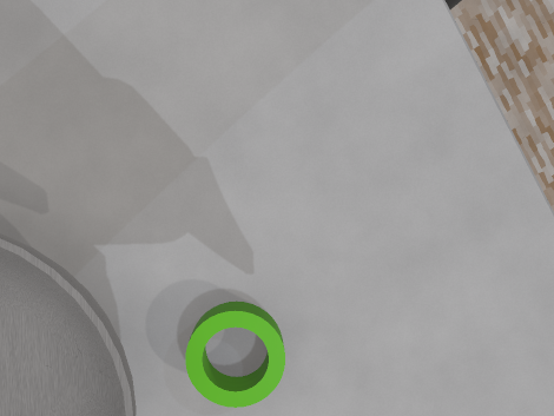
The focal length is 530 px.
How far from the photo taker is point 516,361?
0.28m

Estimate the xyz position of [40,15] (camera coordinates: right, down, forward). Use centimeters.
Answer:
(-11.3, -9.2, 25.8)

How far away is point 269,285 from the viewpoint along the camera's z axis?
27.1cm

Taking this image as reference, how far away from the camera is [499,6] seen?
108.7cm

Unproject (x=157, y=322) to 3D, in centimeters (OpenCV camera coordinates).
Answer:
(-6.1, 5.9, 27.0)

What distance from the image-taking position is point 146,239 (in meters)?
0.27

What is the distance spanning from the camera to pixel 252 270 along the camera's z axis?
27.0cm

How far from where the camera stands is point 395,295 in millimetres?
274

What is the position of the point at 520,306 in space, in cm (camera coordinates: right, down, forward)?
(12.6, 5.1, 27.8)

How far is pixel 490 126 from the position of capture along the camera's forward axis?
0.27 m

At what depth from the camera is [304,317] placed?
0.895 ft

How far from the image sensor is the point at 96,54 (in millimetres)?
260

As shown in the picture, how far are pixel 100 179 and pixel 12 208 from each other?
46 millimetres
